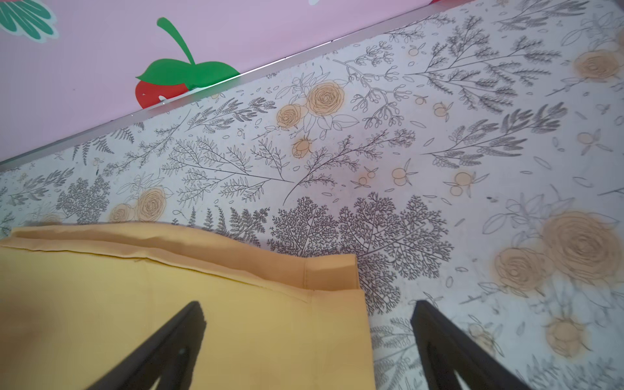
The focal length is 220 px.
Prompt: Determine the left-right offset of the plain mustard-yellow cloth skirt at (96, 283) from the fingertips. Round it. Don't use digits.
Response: Left: twenty-one centimetres

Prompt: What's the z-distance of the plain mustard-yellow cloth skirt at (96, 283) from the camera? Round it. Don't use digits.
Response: Twenty-one centimetres

